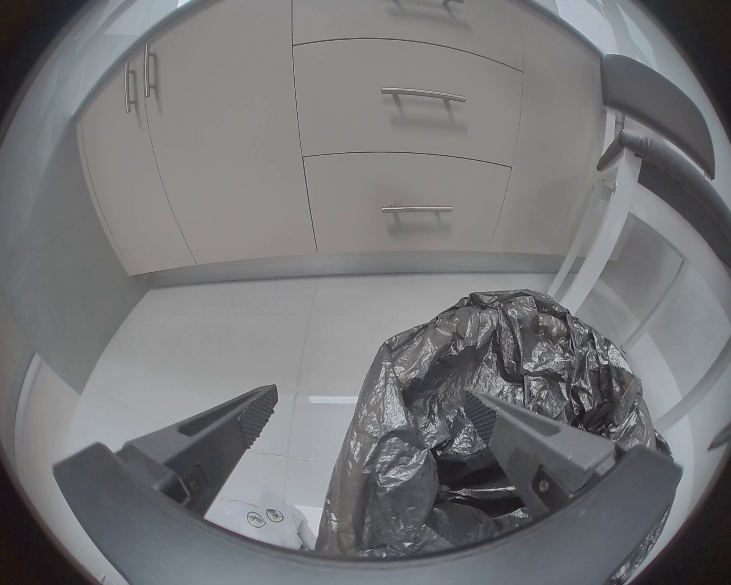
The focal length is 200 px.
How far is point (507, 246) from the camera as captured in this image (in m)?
0.467

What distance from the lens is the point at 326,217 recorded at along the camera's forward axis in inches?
16.25

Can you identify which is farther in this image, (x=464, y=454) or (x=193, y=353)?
(x=193, y=353)

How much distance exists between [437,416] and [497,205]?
48.5cm

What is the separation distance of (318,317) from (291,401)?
0.671 feet

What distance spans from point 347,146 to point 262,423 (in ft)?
1.359

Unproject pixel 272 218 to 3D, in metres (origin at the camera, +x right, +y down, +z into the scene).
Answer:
(-0.208, -0.166, 0.405)

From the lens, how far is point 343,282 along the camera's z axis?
56.2 cm

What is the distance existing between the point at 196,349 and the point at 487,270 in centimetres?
86.5

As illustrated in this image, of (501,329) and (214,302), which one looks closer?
(501,329)

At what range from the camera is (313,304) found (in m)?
0.498

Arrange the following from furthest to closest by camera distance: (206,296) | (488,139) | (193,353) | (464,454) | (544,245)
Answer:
1. (206,296)
2. (544,245)
3. (193,353)
4. (488,139)
5. (464,454)

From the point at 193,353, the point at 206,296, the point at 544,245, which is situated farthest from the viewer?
the point at 206,296

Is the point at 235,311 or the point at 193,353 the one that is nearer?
the point at 193,353

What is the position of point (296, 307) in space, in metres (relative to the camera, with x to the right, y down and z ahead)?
(-0.174, 0.038, 0.488)

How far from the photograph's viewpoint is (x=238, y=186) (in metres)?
0.347

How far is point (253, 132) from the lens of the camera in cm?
28.0

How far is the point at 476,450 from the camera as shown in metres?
0.098

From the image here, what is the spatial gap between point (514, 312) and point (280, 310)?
0.485 meters

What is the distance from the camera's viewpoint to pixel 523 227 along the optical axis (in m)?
0.427

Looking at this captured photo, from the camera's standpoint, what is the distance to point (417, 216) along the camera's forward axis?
417 millimetres

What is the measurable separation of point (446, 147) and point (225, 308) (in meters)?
0.666

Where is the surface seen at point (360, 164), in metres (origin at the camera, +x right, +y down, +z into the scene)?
(-0.008, -0.249, 0.342)
